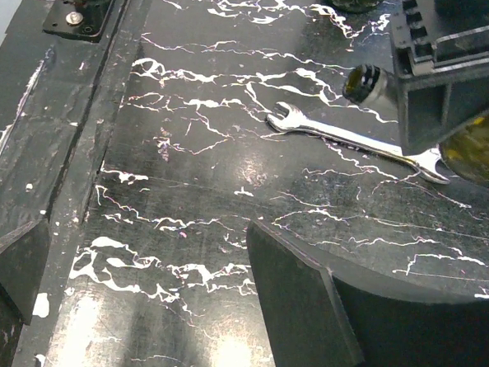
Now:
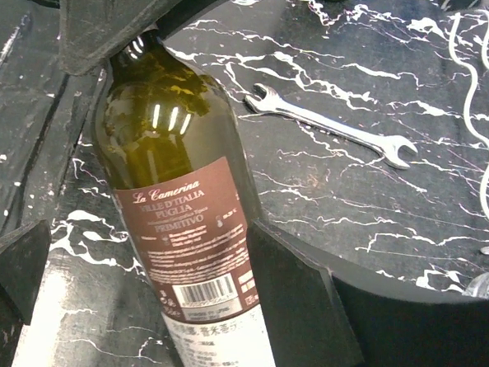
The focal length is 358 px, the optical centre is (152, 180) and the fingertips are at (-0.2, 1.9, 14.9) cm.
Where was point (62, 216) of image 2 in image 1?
[86, 243]
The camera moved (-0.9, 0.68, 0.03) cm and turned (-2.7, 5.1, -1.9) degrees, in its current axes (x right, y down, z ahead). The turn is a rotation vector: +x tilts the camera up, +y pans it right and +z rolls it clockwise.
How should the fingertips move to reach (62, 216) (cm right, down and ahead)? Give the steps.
Match in image 1: (86, 243)
Lens distortion: small
Without the rotation = (86, 243) rotated by (2.7, -5.1, 1.9) degrees = (51, 224)
Shift in x = 51 − 62 = -11 px
Pixels from centre = 51 − 152 = -101 px
Depth = (focal length × move right − pixels from centre × move ahead) ÷ shift = (358 × (-0.9) − (-101) × 0.03) ÷ (-11) = (-322.2 − (-3.03)) ÷ (-11) = -319.17 ÷ (-11) = 29.0 cm
Right of the camera = (x − centre x) × depth ÷ focal length = (62 − 152) × 29.0 ÷ 358 = -7.3 cm
Down from the camera = (y − centre y) × depth ÷ focal length = (216 − 180) × 29.0 ÷ 358 = 2.9 cm
From the fingertips = (right, down, depth) − fingertips = (-7.3, 2.9, 29.0) − (-0.2, 1.9, 14.9) = (-7.1, 1.0, 14.1) cm
Between the fingers? no
